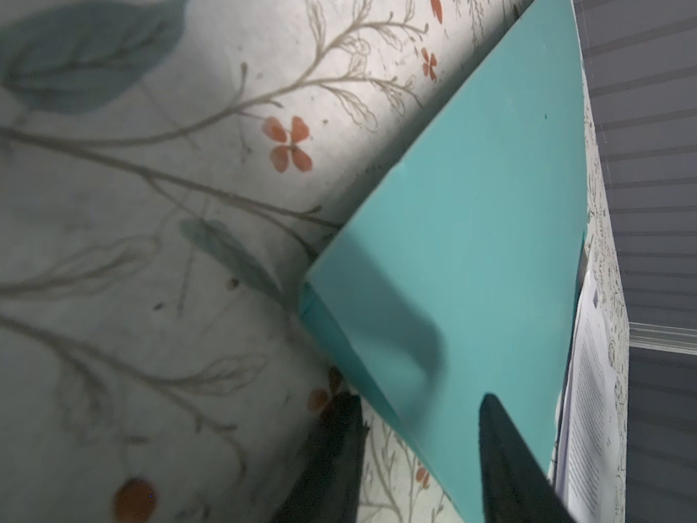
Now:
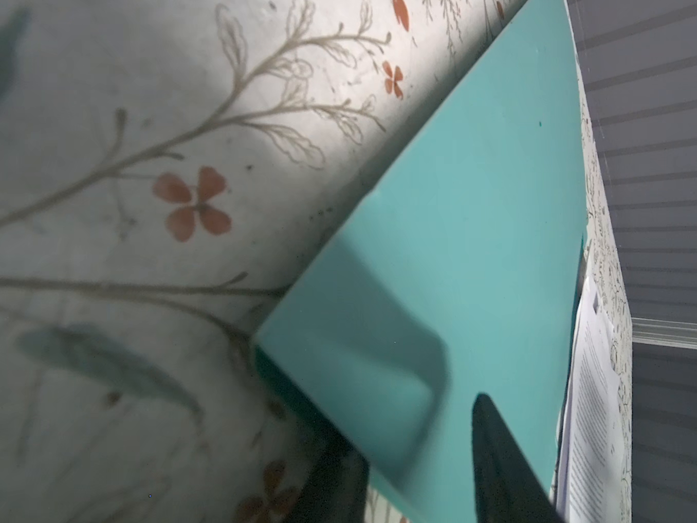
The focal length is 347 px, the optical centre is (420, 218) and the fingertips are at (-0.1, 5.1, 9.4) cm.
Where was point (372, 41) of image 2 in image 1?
[414, 29]
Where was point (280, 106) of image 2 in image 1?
[347, 75]
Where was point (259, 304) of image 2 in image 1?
[329, 234]
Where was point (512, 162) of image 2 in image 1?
[524, 149]
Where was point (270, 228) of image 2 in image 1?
[338, 174]
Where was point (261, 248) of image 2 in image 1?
[331, 188]
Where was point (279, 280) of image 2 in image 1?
[342, 218]
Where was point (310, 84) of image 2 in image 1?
[368, 60]
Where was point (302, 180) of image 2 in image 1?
[361, 139]
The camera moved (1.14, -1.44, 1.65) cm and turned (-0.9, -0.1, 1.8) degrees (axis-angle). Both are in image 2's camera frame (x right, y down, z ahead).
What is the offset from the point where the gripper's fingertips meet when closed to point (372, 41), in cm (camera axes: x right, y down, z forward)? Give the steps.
In image 1: (414, 29)
Lens distortion: small
Without the rotation = (414, 29) rotated by (0.9, 0.1, -1.8) degrees = (408, 22)
Shift in x = 408 - 372 = 36 px
Pixels from centre = 408 - 420 = -12 px
Depth = (focal length * move right - pixels from centre * move ahead) / shift = (347 * 1.14 - (-12) * 1.65) / 36 = (395.58 - (-19.8)) / 36 = 415.38 / 36 = 11.5 cm
Right of the camera ≈ -1.6 cm
Down from the camera ≈ -5.5 cm
From the fingertips = (right, down, depth) - fingertips = (-1.6, -5.5, 11.5) - (-0.1, 5.1, 9.4) = (-1.5, -10.6, 2.1) cm
Between the fingers? no
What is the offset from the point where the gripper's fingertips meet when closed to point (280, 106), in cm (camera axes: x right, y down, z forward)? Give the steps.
In image 1: (347, 75)
Lens distortion: small
Without the rotation = (347, 75) rotated by (0.9, 0.1, -1.8) degrees = (343, 71)
Shift in x = 343 - 280 = 63 px
Pixels from centre = 343 - 420 = -77 px
Depth = (focal length * move right - pixels from centre * move ahead) / shift = (347 * 1.14 - (-77) * 1.65) / 63 = (395.58 - (-127.05)) / 63 = 522.63 / 63 = 8.3 cm
Right of the camera ≈ -3.4 cm
Down from the camera ≈ -2.5 cm
From the fingertips = (right, down, depth) - fingertips = (-3.4, -2.5, 8.3) - (-0.1, 5.1, 9.4) = (-3.3, -7.6, -1.1) cm
Between the fingers? no
